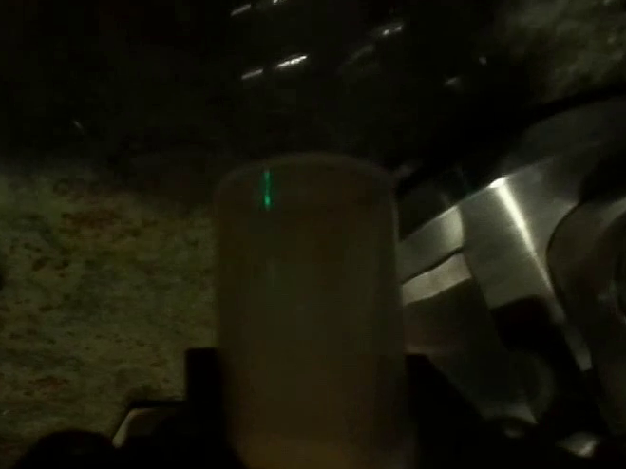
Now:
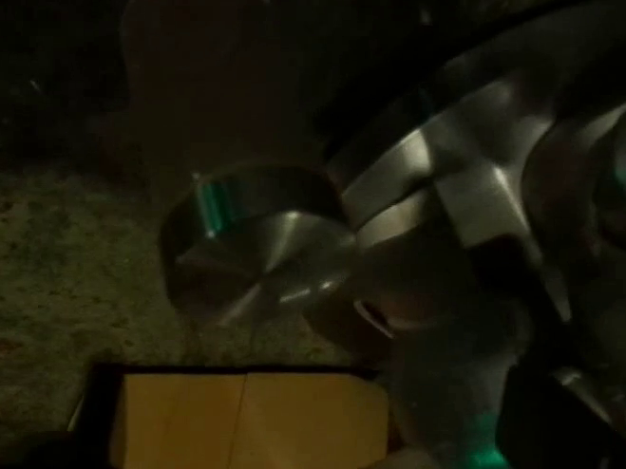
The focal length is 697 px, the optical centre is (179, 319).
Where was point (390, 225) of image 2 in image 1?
[422, 288]
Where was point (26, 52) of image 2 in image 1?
[94, 137]
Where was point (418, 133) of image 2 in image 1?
[454, 209]
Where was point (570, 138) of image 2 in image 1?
[593, 216]
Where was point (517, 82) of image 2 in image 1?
[546, 168]
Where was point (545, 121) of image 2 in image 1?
[570, 203]
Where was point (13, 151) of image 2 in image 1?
[75, 218]
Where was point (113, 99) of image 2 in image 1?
[169, 174]
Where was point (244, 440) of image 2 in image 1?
out of view
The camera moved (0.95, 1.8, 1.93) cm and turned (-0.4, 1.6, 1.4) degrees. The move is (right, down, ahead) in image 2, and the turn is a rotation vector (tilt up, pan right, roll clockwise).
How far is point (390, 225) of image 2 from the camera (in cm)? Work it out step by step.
In image 1: (422, 288)
Lens distortion: small
Without the rotation = (422, 288) rotated by (0.4, -1.6, -1.4) degrees = (400, 278)
Shift in y = 278 − 225 = 53 px
Pixels from centre = 278 − 319 = -41 px
Depth = (focal length × move down − pixels from centre × move ahead) ÷ shift = (697 × 1.8 − (-41) × 1.93) ÷ 53 = (1254.6 − (-79.13)) ÷ 53 = 1333.73 ÷ 53 = 25.2 cm
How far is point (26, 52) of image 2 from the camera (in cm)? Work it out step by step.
In image 1: (94, 137)
Lens distortion: small
Without the rotation = (94, 137) rotated by (0.4, -1.6, -1.4) degrees = (69, 133)
Shift in y = 133 − 52 = 81 px
Pixels from centre = 133 − 319 = -186 px
Depth = (focal length × move down − pixels from centre × move ahead) ÷ shift = (697 × 1.8 − (-186) × 1.93) ÷ 81 = (1254.6 − (-358.98)) ÷ 81 = 1613.58 ÷ 81 = 19.9 cm
